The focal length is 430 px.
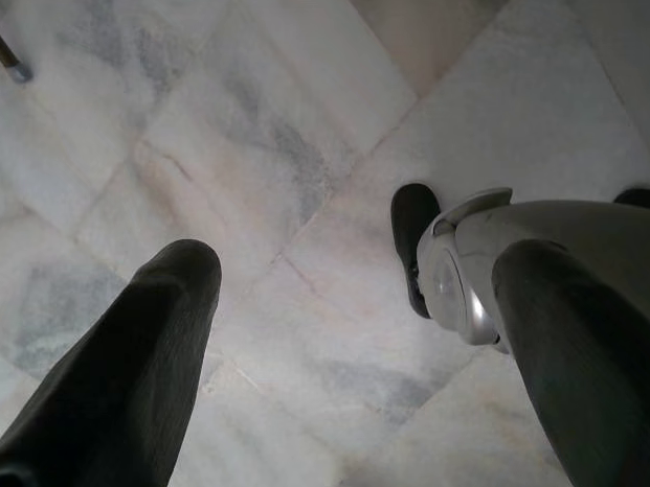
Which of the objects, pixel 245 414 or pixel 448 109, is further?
pixel 245 414

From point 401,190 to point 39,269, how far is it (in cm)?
56.3

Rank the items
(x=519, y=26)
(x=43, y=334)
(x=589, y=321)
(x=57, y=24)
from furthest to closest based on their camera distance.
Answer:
(x=43, y=334) > (x=57, y=24) > (x=519, y=26) > (x=589, y=321)

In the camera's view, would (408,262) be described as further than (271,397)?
No

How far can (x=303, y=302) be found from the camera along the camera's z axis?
62.4 cm

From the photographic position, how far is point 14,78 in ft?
2.017

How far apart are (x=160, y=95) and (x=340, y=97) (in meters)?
0.253

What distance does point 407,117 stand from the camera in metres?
0.567

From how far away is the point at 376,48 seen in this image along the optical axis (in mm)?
558

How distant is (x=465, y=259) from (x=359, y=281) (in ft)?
1.275

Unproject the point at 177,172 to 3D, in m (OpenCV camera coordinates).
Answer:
(-0.212, -0.102, 0.613)

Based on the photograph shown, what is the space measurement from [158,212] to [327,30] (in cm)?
34.8

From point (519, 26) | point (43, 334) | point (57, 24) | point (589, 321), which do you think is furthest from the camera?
point (43, 334)

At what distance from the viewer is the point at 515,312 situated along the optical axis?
93mm

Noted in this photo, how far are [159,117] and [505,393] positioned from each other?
2.075 feet

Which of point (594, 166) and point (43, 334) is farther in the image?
point (43, 334)

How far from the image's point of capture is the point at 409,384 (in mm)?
625

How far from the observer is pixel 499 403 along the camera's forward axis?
0.615 m

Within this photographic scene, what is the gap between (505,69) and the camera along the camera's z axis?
1.790 ft

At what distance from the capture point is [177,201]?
62.0 cm

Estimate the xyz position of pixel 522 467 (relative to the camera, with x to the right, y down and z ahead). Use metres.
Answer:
(0.293, 0.332, 0.626)

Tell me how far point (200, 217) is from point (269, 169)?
0.408 feet

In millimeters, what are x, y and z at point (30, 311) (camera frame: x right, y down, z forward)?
(-464, 108, 672)
